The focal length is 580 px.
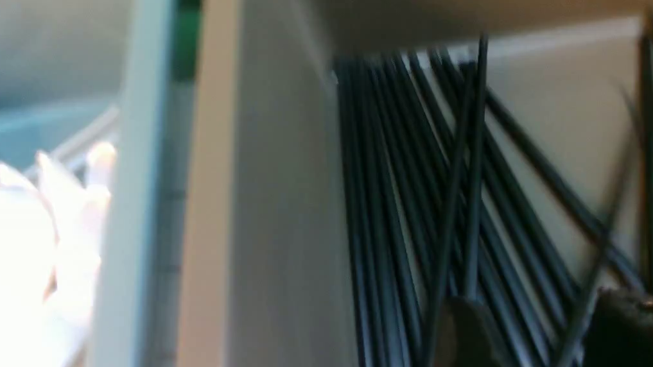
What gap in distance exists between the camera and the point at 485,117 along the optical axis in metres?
0.249

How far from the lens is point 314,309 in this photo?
19.7 cm

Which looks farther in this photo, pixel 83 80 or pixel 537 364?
pixel 83 80

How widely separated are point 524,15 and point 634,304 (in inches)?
7.30

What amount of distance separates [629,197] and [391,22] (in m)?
0.120

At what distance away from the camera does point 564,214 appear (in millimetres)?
222

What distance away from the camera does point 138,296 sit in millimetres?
140

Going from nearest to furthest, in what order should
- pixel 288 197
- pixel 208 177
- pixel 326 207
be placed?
pixel 208 177 < pixel 288 197 < pixel 326 207

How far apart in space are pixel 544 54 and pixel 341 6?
9.2 cm

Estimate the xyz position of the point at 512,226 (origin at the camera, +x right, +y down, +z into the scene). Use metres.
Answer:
(0.070, 0.016, 0.221)

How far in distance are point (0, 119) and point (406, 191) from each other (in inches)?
8.68

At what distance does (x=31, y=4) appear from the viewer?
0.807 feet

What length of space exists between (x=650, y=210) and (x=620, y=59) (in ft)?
0.233

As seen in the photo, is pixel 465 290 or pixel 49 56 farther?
pixel 49 56

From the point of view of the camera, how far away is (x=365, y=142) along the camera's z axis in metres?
0.252

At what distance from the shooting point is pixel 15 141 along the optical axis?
0.301 m

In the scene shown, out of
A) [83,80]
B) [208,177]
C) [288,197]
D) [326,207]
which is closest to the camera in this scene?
[208,177]

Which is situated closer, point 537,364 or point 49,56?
point 537,364

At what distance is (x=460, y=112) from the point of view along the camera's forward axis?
0.813 feet

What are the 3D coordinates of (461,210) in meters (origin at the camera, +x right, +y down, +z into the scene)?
(0.053, 0.011, 0.230)

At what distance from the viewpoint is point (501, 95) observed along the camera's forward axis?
0.251m

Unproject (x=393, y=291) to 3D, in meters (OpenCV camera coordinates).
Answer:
(0.025, 0.041, 0.220)

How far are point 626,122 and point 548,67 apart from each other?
1.62 inches
